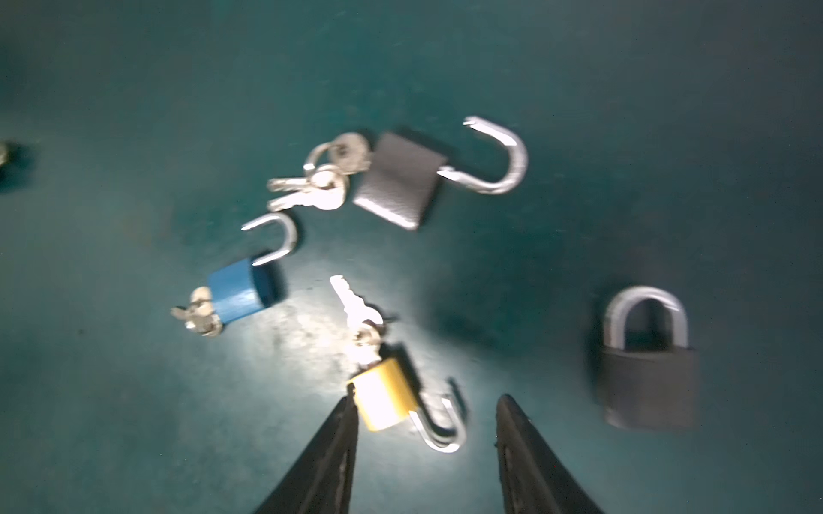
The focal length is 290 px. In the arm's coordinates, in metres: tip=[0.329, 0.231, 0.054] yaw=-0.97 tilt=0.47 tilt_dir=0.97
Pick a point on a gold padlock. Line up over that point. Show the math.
Gold padlock: at (384, 395)
Spot straight below the gripper: (438, 362)
Offset right in the picture ≈ -0.022 m
Offset up in the picture ≈ -0.011 m
Picture right, in the arm's axes = (cos(yaw), sin(yaw)) = (cos(-0.97), sin(-0.97)) = (0.565, -0.825)
Picture up, in the arm's axes = (-sin(yaw), cos(yaw)) = (0.825, 0.565)
Move = offset right × picture right + offset up × picture up = -0.022 × (0.565, -0.825) + (-0.011) × (0.825, 0.565) = (-0.022, 0.012) m
Target = tip + move = (0.329, 0.231) + (-0.022, 0.012) = (0.307, 0.243) m
Length of the move = √((-0.022)² + 0.012²) = 0.025 m
Lined up before moving (within 0.02 m)? 0.025 ≥ 0.02, so no
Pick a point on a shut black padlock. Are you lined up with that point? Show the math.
Shut black padlock: at (648, 382)
Spot straight below the gripper: (438, 362)
Offset right in the picture ≈ 0.079 m
Offset up in the picture ≈ 0.003 m
Picture right, in the arm's axes = (cos(yaw), sin(yaw)) = (cos(-0.97), sin(-0.97)) = (0.565, -0.825)
Picture up, in the arm's axes = (-sin(yaw), cos(yaw)) = (0.825, 0.565)
Move = offset right × picture right + offset up × picture up = 0.079 × (0.565, -0.825) + 0.003 × (0.825, 0.565) = (0.047, -0.063) m
Target = tip + move = (0.329, 0.231) + (0.047, -0.063) = (0.376, 0.168) m
Length of the move = √(0.047² + (-0.063)²) = 0.079 m
Lined up (within 0.02 m)? 0.079 ≥ 0.02, so no
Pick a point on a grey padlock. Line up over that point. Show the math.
Grey padlock: at (399, 178)
Spot straight below the gripper: (438, 362)
Offset right in the picture ≈ -0.015 m
Offset up in the picture ≈ 0.076 m
Picture right, in the arm's axes = (cos(yaw), sin(yaw)) = (cos(-0.97), sin(-0.97)) = (0.565, -0.825)
Picture up, in the arm's axes = (-sin(yaw), cos(yaw)) = (0.825, 0.565)
Move = offset right × picture right + offset up × picture up = -0.015 × (0.565, -0.825) + 0.076 × (0.825, 0.565) = (0.054, 0.055) m
Target = tip + move = (0.329, 0.231) + (0.054, 0.055) = (0.383, 0.286) m
Length of the move = √(0.054² + 0.055²) = 0.077 m
Lined up before moving (within 0.02 m)? 0.077 ≥ 0.02, so no
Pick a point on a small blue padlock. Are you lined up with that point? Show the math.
Small blue padlock: at (243, 290)
Spot straight below the gripper: (438, 362)
Offset right in the picture ≈ -0.091 m
Offset up in the picture ≈ 0.031 m
Picture right, in the arm's axes = (cos(yaw), sin(yaw)) = (cos(-0.97), sin(-0.97)) = (0.565, -0.825)
Picture up, in the arm's axes = (-sin(yaw), cos(yaw)) = (0.825, 0.565)
Move = offset right × picture right + offset up × picture up = -0.091 × (0.565, -0.825) + 0.031 × (0.825, 0.565) = (-0.026, 0.093) m
Target = tip + move = (0.329, 0.231) + (-0.026, 0.093) = (0.303, 0.324) m
Length of the move = √((-0.026)² + 0.093²) = 0.097 m
Lined up (within 0.02 m)? 0.097 ≥ 0.02, so no
